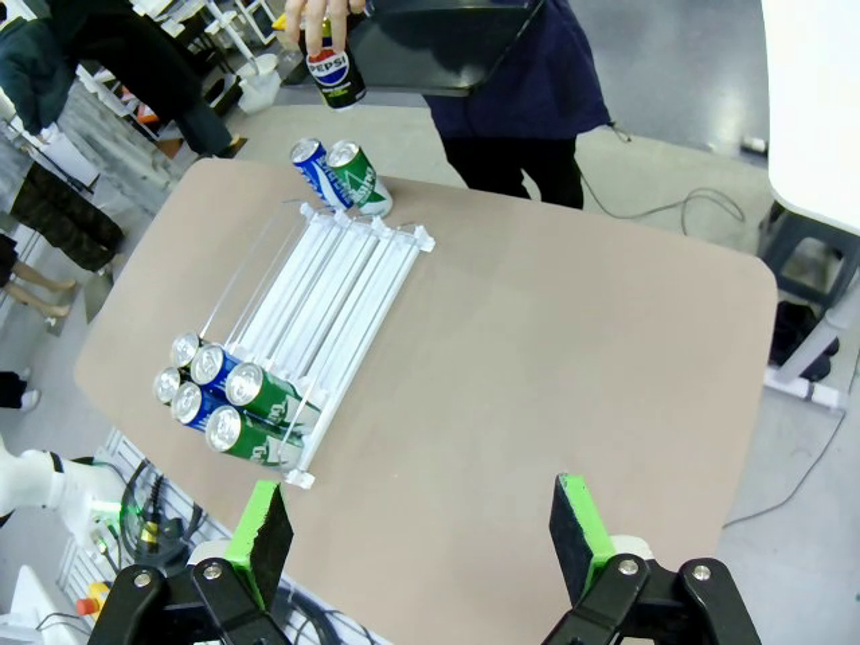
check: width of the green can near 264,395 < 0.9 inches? No
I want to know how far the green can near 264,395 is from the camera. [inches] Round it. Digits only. 20
